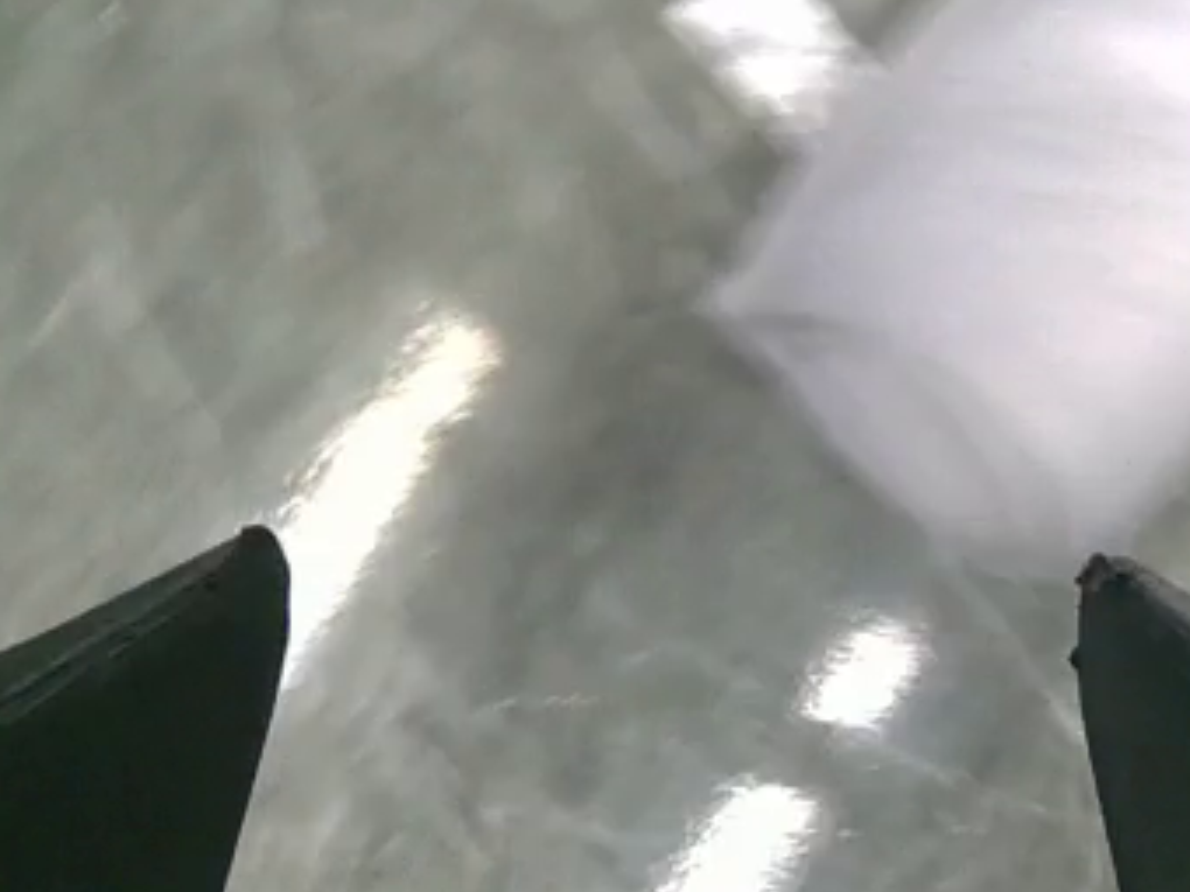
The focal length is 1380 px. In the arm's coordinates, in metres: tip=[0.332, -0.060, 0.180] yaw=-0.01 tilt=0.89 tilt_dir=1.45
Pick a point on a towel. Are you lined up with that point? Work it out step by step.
Towel: at (1090, 236)
Spot straight below the gripper: (613, 493)
Offset right in the image ~ 0.115 m
Offset up in the image ~ 0.064 m
Image right, in the arm's axes = (cos(yaw), sin(yaw)) = (cos(-0.01), sin(-0.01)) = (1.000, -0.010)
Image up, in the arm's axes = (-sin(yaw), cos(yaw)) = (0.010, 1.000)
Move = offset right * image right + offset up * image up = 0.115 * (1.000, -0.010) + 0.064 * (0.010, 1.000) = (0.116, 0.063) m
Target = tip + move = (0.332, -0.060) + (0.116, 0.063) = (0.448, 0.003) m
Length of the move = sqrt(0.116**2 + 0.063**2) = 0.132 m
Lined up (within 0.02 m)? 0.132 >= 0.02, so no
